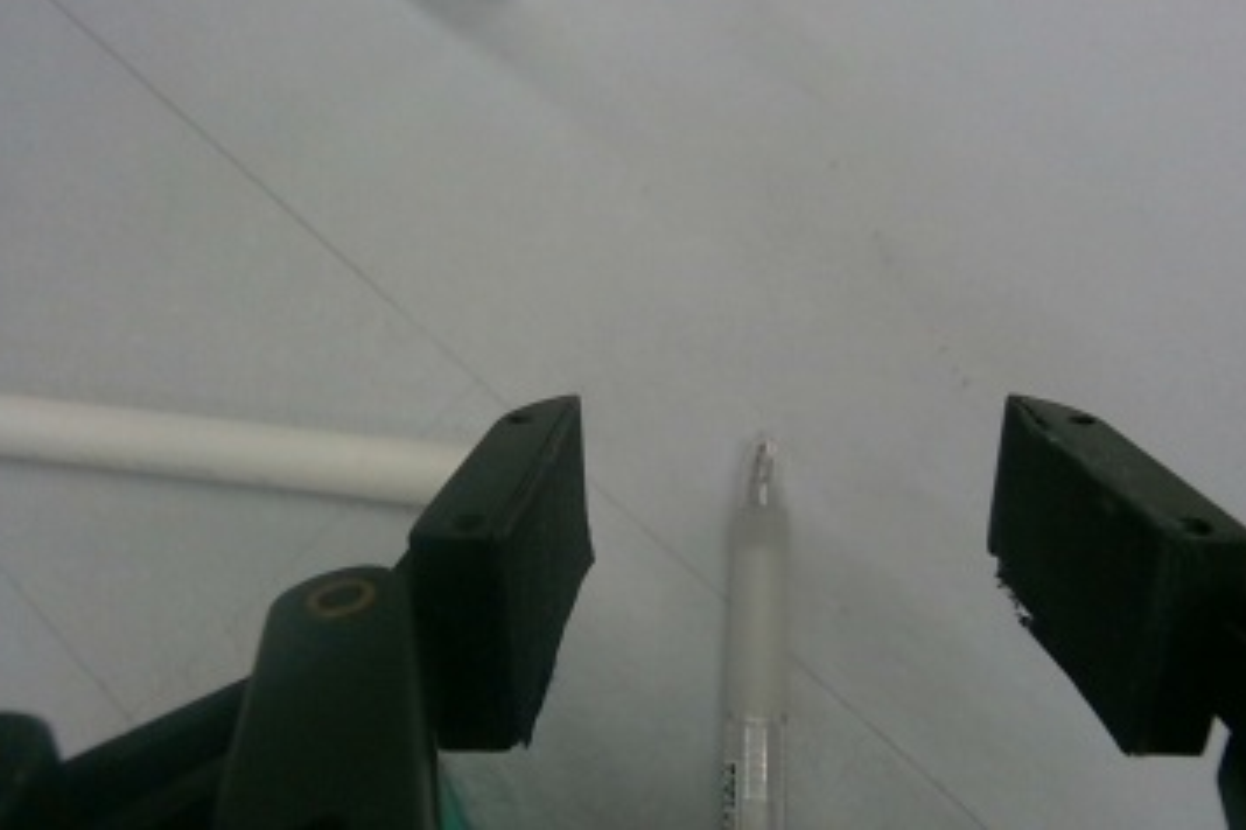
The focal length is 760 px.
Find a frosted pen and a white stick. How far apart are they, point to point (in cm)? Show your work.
Frosted pen: at (757, 537), depth ≈ 15.4 cm
White stick: at (50, 432), depth ≈ 15.2 cm
Gap in the image plane ≈ 14.4 cm
Depth gap = 15.4 - 15.2 = 0.2 cm
Distance = √(gap in the image plane² + depth gap²) = √(14.4² + 0.2²) = 14.4 cm
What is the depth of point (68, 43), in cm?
19.4
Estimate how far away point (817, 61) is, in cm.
19.6
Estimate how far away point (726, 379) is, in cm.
16.9
